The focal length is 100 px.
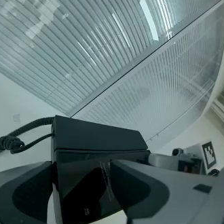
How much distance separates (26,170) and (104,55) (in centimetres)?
45.8

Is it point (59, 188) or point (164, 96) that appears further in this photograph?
point (164, 96)

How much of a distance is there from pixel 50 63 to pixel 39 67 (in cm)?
4.6

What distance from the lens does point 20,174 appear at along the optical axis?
1.80 inches

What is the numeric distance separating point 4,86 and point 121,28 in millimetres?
483

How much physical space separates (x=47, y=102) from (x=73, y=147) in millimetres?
421

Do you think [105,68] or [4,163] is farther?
[105,68]

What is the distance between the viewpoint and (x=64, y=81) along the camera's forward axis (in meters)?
0.400

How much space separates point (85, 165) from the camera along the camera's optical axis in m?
0.101

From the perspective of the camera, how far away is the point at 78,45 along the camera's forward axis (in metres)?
0.331

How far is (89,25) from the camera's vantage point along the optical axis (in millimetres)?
299

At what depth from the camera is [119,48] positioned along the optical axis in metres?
0.417

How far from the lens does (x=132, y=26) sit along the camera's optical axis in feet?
1.219

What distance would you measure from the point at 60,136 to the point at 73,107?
448mm

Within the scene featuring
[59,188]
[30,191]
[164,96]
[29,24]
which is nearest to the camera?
[30,191]

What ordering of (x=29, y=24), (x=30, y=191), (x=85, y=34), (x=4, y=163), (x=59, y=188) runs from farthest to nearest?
(x=85, y=34) > (x=29, y=24) > (x=4, y=163) > (x=59, y=188) > (x=30, y=191)

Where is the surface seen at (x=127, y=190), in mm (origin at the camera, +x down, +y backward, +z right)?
(67, -79, 18)

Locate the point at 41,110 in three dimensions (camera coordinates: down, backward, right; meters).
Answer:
(-0.007, -0.318, -0.260)

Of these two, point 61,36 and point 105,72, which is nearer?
point 61,36

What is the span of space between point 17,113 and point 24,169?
252 millimetres

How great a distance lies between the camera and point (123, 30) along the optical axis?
36.9 centimetres

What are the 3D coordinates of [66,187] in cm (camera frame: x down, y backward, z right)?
(7.5, -8.0, -3.9)

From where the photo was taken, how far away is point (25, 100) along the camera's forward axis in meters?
0.264
